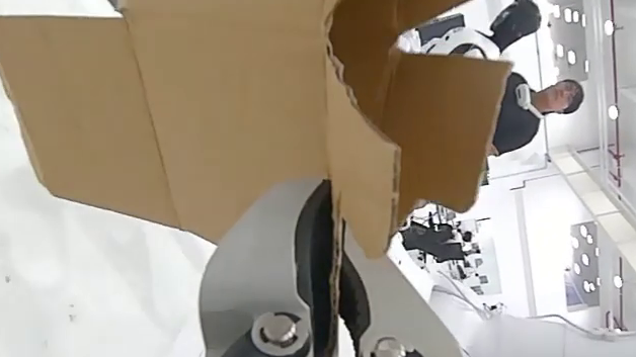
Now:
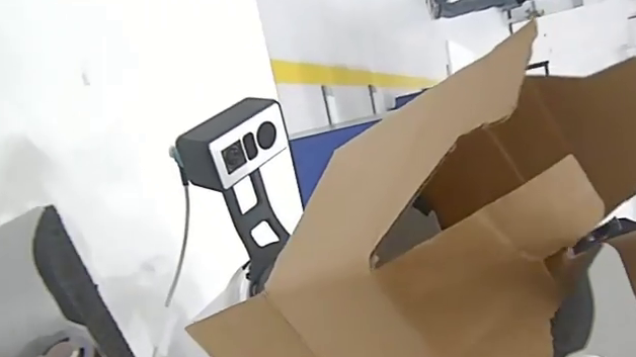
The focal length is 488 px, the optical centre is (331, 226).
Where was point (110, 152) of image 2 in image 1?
out of view
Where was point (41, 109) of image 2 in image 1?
out of view
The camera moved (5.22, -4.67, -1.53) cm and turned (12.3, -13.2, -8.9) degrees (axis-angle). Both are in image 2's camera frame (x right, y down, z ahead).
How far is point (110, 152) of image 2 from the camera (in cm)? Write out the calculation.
Same point in image 1: out of view, so can't triangulate
Estimated depth ≈ 39.2 cm
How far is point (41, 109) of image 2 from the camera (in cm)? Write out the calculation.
Same point in image 1: out of view, so can't triangulate
Estimated depth ≈ 34.2 cm
